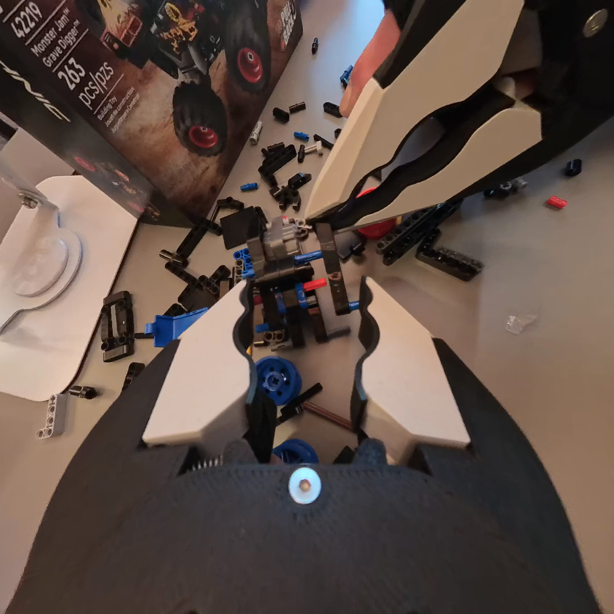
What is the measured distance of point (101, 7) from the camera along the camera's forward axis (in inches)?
5.11

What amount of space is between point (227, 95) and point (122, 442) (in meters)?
0.260

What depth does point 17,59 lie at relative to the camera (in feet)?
0.370

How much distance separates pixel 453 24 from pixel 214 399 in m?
0.133

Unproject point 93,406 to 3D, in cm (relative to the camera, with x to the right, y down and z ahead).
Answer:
(-16.6, 7.7, 20.0)

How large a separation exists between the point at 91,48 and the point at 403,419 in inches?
8.61

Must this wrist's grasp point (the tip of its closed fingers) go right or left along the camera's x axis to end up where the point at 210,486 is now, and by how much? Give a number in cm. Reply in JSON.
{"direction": "left", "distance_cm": 1.8}

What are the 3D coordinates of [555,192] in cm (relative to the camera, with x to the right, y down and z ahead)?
(16.9, -7.8, 17.6)

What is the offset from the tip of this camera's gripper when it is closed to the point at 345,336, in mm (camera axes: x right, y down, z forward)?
(26, 36, 24)

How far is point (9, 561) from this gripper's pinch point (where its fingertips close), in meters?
0.279

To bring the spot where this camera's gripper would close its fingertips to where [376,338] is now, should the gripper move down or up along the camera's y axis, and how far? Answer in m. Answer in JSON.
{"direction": "down", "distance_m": 0.027}

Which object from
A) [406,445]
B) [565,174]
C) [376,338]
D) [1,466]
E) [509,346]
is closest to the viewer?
[406,445]

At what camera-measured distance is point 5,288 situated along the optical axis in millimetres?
252

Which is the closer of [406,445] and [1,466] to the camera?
[406,445]

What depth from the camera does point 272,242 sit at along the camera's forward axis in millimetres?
147

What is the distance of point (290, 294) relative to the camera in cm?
14.1

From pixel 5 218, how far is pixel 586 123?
1.643ft

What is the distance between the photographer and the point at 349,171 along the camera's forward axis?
0.370 ft

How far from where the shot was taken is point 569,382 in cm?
14.2

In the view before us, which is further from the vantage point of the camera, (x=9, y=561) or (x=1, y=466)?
(x=1, y=466)

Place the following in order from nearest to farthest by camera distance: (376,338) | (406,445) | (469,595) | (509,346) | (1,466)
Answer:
(469,595), (406,445), (376,338), (509,346), (1,466)

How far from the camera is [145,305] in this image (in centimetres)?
21.9

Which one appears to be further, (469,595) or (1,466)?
(1,466)

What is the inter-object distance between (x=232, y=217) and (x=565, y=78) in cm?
20.4

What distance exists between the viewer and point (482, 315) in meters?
0.162

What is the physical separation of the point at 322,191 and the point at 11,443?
11.92 inches

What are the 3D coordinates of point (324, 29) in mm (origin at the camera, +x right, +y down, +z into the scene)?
(19, -301, 280)
